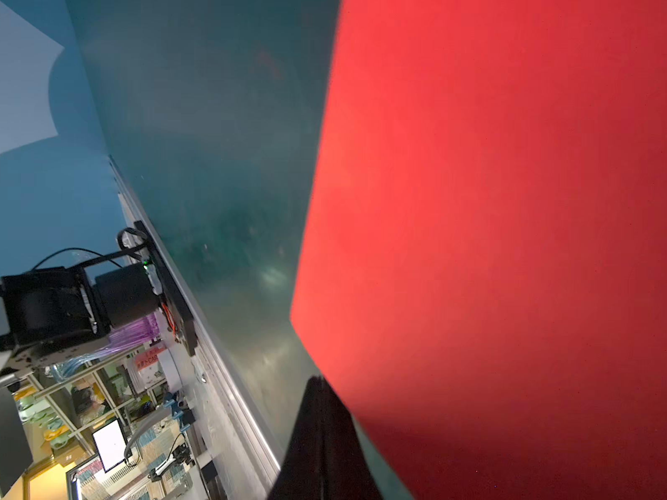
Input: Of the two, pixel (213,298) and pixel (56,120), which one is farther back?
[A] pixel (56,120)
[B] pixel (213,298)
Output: A
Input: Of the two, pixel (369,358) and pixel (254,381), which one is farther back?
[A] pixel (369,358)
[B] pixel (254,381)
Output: B
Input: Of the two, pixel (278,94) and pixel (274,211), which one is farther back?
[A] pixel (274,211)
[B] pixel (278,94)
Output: A
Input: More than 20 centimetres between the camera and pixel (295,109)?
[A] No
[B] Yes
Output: A
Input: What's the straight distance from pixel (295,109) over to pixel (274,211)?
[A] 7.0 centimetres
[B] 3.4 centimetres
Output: B
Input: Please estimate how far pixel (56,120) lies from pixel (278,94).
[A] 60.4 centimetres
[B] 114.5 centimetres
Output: A
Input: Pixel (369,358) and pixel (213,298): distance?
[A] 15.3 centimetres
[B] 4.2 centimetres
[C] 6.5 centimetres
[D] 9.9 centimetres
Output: A
